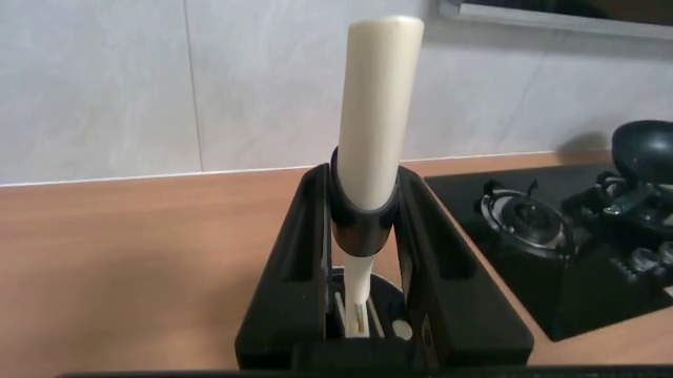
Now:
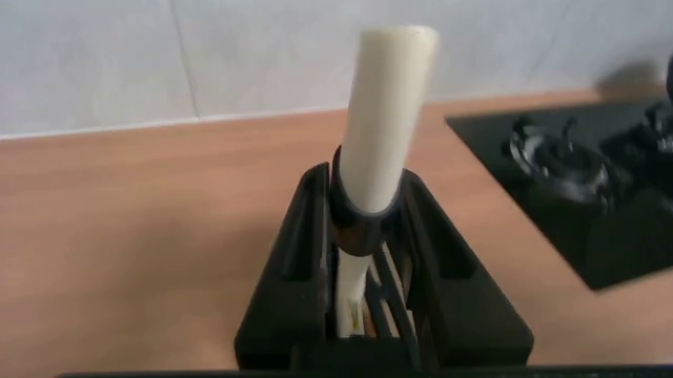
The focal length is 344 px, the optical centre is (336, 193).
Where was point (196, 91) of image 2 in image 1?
[202, 148]
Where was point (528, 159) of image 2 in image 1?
[496, 217]
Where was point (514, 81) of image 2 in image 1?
[485, 146]
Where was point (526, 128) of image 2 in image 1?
[495, 190]
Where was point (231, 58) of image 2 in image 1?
[237, 121]
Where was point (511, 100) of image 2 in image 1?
[483, 162]
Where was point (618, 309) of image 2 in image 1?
[573, 358]
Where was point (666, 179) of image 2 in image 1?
[615, 239]
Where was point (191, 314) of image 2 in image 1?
[193, 356]
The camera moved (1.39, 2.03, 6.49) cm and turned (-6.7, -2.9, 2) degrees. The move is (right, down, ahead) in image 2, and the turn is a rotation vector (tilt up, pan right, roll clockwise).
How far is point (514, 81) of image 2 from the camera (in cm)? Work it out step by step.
Same point in image 1: (485, 146)
Lens distortion: small
Without the rotation = (485, 146) rotated by (6.7, 2.9, -2) degrees = (508, 97)
Parallax in y = 97 - 81 = 16 px
Pixels from centre = 97 - 193 = -96 px
Depth = (focal length * move down - pixels from centre * move ahead) / parallax = (344 * 2.03 - (-96) * 6.49) / 16 = (698.32 - (-623.04)) / 16 = 1321.36 / 16 = 82.6 cm
